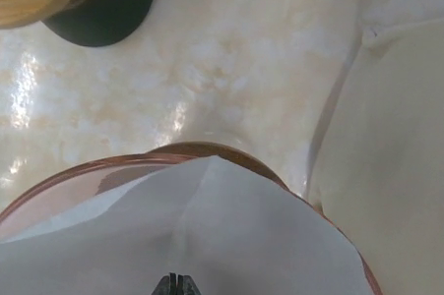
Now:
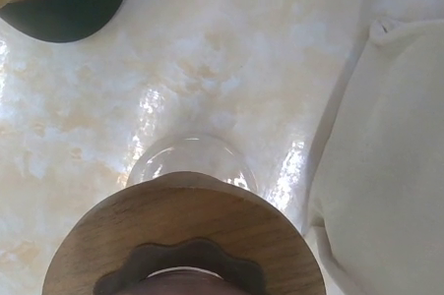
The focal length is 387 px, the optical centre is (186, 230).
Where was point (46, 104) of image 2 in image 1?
[80, 100]
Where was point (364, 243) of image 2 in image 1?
[354, 220]
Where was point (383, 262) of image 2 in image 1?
[369, 235]
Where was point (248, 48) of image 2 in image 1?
[256, 52]
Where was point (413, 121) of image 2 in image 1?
[394, 111]
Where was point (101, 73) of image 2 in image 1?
[128, 73]
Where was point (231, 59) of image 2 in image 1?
[241, 61]
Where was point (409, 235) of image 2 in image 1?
[389, 209]
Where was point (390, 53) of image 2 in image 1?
[378, 55]
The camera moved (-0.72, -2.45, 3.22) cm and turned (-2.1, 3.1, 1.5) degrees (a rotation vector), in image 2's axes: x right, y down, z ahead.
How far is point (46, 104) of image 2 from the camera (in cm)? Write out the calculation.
Same point in image 1: (80, 100)
Lens distortion: small
Without the rotation = (80, 100) rotated by (2.1, -3.1, -1.5) degrees = (52, 85)
Disparity in y = 85 - 104 = -19 px
Pixels from centre = 85 - 230 = -145 px
Depth = (focal length · move down - pixels from centre · move ahead) / disparity = (387 · (-2.45) - (-145) · 3.22) / (-19) = (-948.15 - (-466.9)) / (-19) = -481.25 / (-19) = 25.3 cm
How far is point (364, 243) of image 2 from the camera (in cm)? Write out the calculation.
Same point in image 1: (354, 220)
Lens distortion: small
Without the rotation = (354, 220) rotated by (2.1, -3.1, -1.5) degrees = (329, 202)
Disparity in y = 202 - 243 = -41 px
Pixels from centre = 202 - 230 = -28 px
Depth = (focal length · move down - pixels from centre · move ahead) / disparity = (387 · (-2.45) - (-28) · 3.22) / (-41) = (-948.15 - (-90.16)) / (-41) = -857.99 / (-41) = 20.9 cm
